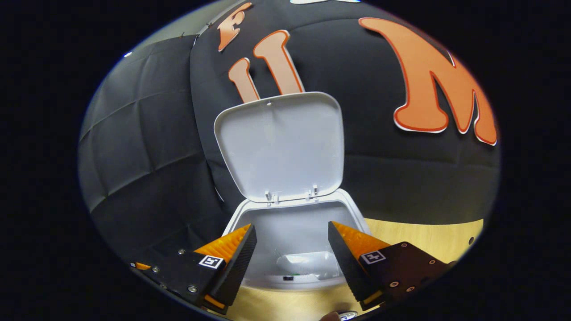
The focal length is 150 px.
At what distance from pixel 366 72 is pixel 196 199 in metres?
0.77

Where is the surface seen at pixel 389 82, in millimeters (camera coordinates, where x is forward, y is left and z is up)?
(167, -189, 169)

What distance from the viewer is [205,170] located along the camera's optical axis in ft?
1.96

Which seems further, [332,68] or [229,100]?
[229,100]

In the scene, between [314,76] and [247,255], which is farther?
[314,76]

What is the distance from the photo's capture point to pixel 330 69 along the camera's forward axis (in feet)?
0.72

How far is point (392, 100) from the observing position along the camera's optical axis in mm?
187

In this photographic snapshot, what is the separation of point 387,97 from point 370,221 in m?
0.43

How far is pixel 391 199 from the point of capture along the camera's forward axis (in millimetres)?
300

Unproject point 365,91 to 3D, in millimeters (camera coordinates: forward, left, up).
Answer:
(211, -151, 158)

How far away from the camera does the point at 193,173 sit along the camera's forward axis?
0.55 m

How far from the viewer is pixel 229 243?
0.10 meters

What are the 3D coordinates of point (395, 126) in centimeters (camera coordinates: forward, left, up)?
(21.2, -21.5, 8.4)

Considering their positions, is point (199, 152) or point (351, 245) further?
point (199, 152)

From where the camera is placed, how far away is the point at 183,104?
1.556 feet

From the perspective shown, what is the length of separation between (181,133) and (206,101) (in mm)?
203

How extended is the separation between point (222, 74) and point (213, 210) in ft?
2.22

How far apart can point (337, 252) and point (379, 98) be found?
0.28 metres

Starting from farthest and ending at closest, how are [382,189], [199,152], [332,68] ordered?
1. [199,152]
2. [382,189]
3. [332,68]

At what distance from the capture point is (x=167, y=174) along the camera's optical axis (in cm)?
44.6

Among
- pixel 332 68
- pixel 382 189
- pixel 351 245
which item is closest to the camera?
pixel 351 245

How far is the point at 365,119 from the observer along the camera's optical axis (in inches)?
9.69
